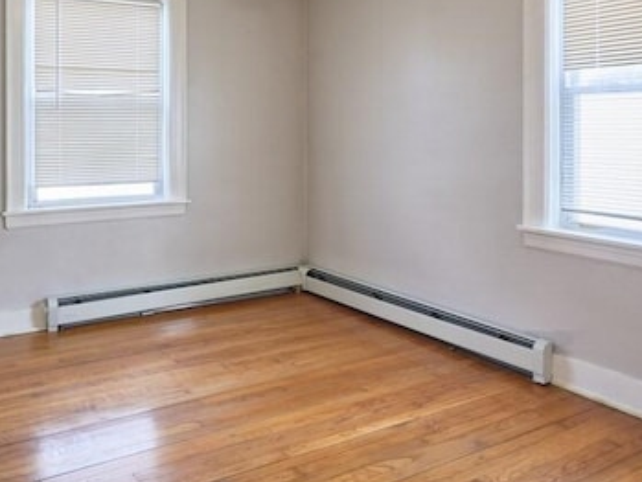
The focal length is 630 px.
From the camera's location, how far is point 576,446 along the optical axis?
2.81 metres

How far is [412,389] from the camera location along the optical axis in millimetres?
3284

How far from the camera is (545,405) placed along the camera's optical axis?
10.4 feet

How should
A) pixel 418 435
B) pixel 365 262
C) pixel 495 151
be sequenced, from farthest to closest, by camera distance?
pixel 365 262 → pixel 495 151 → pixel 418 435

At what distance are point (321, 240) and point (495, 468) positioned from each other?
2608mm

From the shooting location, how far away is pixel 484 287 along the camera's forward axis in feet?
12.4

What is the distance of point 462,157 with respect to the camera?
380cm

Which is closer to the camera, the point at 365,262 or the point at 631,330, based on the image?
the point at 631,330

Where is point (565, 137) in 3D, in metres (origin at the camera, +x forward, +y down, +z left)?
(3.37, -0.54, -1.20)

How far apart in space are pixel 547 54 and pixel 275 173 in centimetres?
218

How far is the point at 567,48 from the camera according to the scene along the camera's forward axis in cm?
327

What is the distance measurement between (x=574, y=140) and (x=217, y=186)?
234 centimetres

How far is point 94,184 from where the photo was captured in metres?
3.99

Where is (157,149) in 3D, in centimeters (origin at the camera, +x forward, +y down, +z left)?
(426, -64, 115)

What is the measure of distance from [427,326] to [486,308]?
1.28ft

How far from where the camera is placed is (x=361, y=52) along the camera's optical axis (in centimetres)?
437

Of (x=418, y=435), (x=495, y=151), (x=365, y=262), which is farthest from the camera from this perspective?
(x=365, y=262)

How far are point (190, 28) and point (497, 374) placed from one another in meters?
2.89

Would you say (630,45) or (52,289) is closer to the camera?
(630,45)

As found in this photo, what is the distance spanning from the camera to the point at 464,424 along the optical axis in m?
2.94

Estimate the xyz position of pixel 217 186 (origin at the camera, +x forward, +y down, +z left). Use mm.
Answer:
(4552, -402, 762)

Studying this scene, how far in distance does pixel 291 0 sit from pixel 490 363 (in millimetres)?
2923

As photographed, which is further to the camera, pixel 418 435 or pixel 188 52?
pixel 188 52
